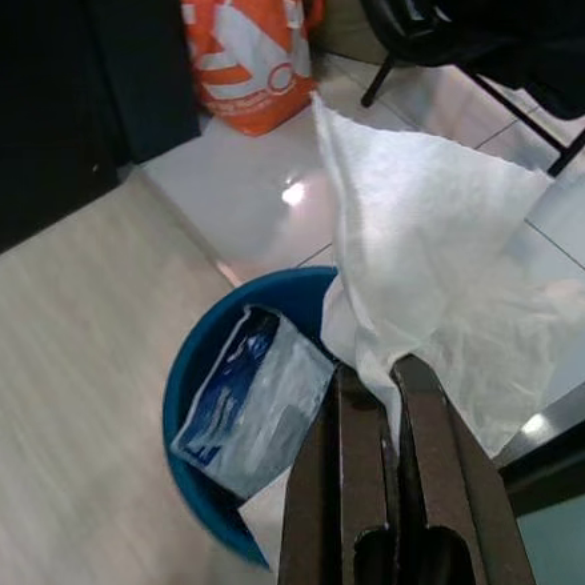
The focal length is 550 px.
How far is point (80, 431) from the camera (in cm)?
77.1
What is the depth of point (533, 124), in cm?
93.1
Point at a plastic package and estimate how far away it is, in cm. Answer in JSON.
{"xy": [257, 401], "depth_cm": 54.9}
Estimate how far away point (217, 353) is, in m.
0.564
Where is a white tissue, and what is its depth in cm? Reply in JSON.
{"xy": [432, 208], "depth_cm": 10.0}
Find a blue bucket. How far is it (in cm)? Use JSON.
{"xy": [281, 289], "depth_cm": 59.2}
